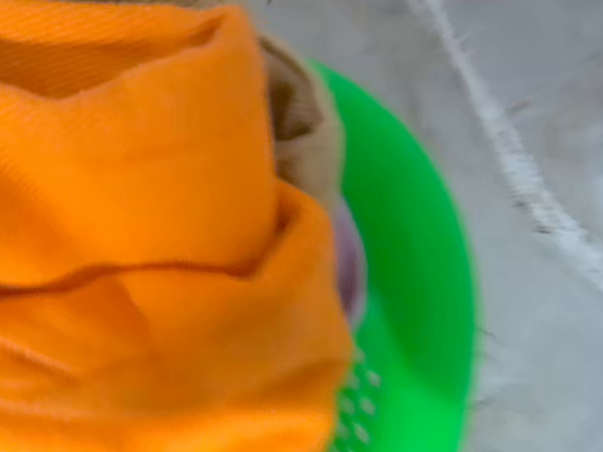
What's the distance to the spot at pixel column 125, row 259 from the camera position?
11.5 cm
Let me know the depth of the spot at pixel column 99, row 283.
11.8 cm
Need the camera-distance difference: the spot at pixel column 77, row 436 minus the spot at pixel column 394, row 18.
-13.3 cm
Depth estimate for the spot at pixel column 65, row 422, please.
11.0 cm
